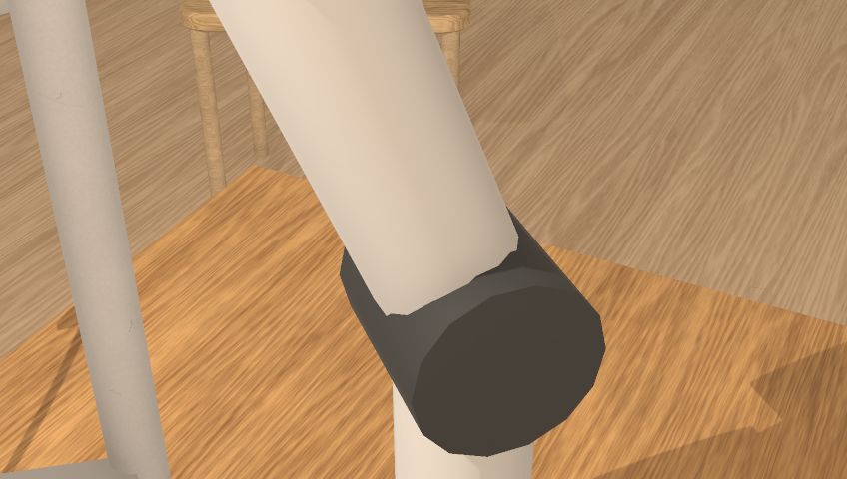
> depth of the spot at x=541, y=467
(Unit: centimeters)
about 65.2 cm
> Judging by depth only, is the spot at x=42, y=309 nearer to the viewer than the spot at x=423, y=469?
no
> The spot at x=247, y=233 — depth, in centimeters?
about 85.9 cm
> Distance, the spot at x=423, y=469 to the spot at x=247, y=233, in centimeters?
about 42.1 cm
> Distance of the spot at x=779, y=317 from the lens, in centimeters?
about 76.8 cm
